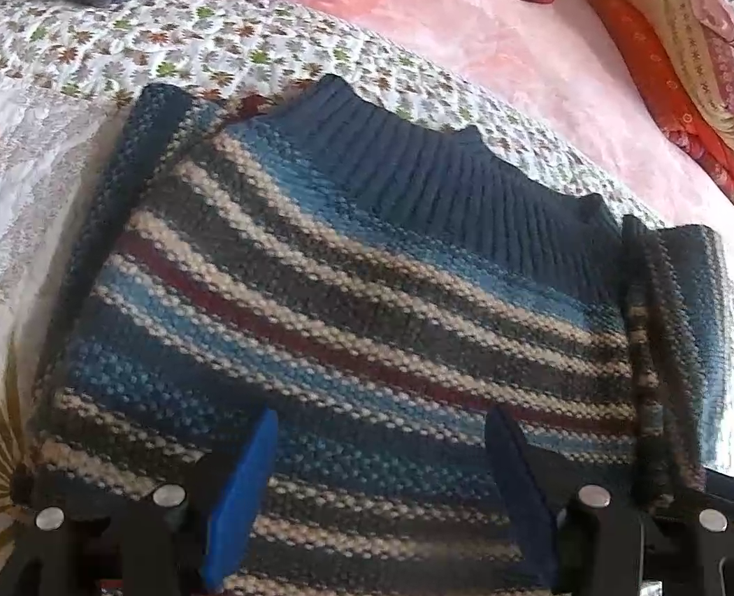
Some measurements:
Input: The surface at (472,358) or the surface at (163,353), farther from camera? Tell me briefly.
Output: The surface at (472,358), it's more distant.
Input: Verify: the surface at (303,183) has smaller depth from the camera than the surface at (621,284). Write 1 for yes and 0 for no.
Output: 1
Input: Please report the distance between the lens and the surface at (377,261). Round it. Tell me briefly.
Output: That's 7 in.
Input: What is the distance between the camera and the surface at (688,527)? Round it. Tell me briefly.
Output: The depth is 2 in.
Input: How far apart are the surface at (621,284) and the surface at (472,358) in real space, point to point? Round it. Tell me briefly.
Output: 6 in
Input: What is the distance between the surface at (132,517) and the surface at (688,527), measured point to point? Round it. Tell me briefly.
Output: Best guess: 4 in.
